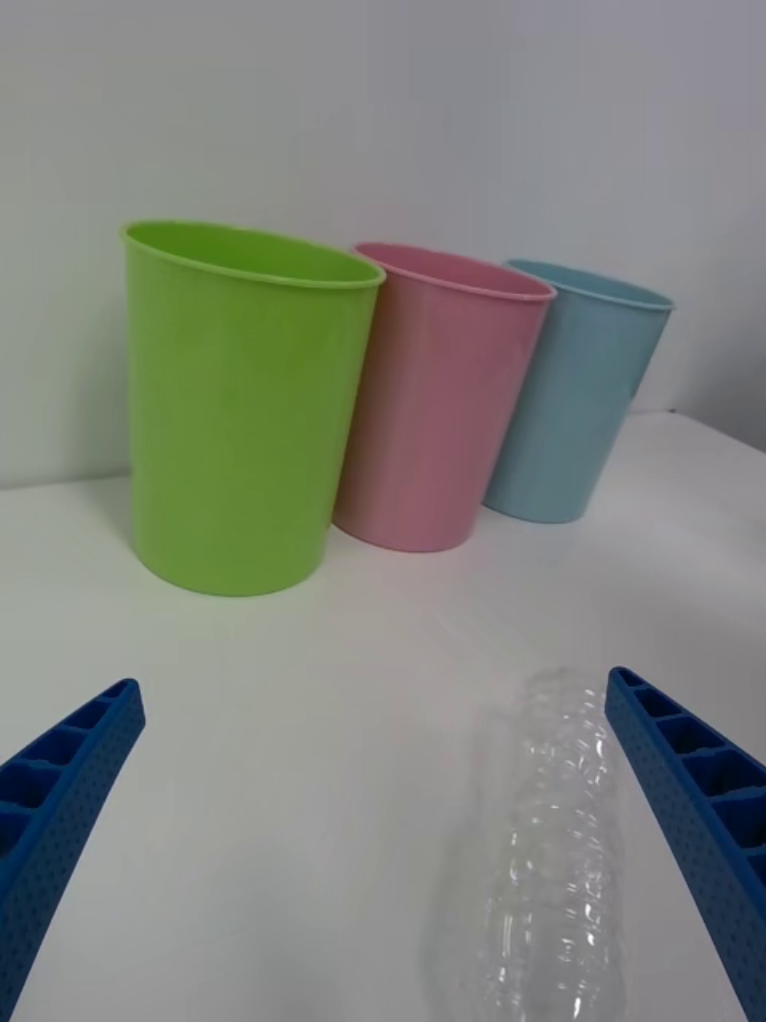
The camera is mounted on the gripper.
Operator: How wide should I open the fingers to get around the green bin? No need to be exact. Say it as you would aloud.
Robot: One hundred forty-three millimetres
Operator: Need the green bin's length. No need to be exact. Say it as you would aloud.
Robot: Two hundred sixty-seven millimetres
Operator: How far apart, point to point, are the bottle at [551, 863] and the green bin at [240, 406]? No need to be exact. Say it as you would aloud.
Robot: Two hundred ninety-two millimetres
